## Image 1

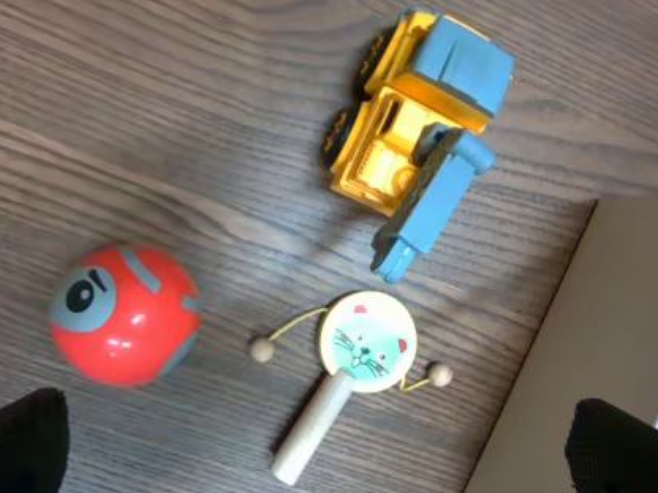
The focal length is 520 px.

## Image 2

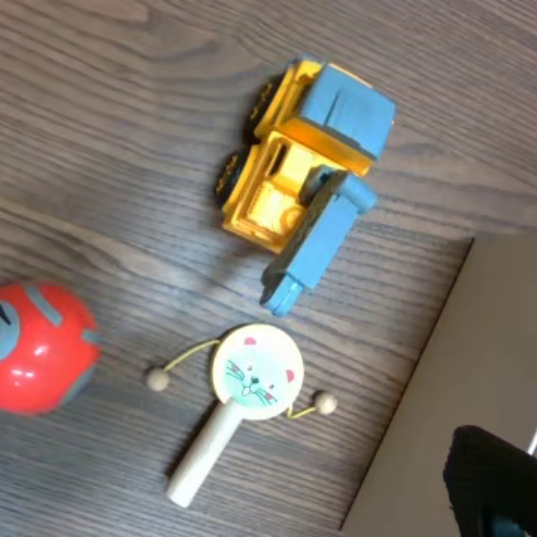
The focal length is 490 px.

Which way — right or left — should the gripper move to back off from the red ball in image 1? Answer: right
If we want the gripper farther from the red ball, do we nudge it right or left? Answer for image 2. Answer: right
